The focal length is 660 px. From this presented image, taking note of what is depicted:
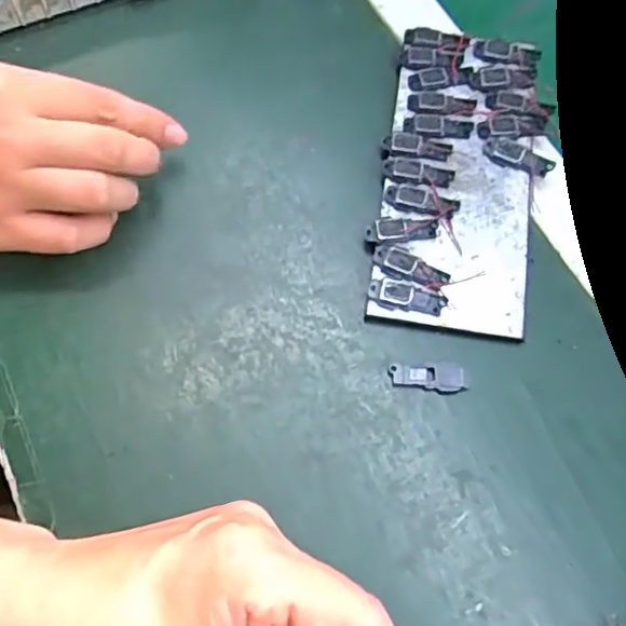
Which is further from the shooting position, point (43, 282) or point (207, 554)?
point (43, 282)

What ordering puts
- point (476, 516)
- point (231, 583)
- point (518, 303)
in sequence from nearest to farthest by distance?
point (231, 583) < point (476, 516) < point (518, 303)

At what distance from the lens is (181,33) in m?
0.42

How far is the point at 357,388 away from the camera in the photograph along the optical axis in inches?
12.97

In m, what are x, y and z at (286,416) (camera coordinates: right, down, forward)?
(-0.013, 0.050, 0.321)

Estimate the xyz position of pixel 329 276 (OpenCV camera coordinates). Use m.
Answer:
(0.009, -0.019, 0.351)

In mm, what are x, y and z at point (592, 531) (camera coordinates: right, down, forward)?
(128, 100, 303)

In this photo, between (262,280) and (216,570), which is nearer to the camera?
(216,570)

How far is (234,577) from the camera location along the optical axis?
0.621ft

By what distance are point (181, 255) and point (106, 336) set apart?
0.193 feet

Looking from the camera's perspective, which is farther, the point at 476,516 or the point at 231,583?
the point at 476,516

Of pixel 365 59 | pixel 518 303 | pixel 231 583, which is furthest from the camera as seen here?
pixel 365 59

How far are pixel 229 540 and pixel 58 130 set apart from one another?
207 millimetres

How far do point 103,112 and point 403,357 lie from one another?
191 mm

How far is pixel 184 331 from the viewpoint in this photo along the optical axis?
33.8 centimetres

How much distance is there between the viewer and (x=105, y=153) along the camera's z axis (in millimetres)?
306

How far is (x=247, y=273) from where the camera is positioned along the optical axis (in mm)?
350

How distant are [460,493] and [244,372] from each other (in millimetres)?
118

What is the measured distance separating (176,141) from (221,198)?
38mm

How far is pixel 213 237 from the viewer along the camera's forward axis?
0.36 m

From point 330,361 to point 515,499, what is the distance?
10.9 cm

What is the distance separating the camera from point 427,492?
12.17 inches

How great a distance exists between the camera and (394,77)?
403mm
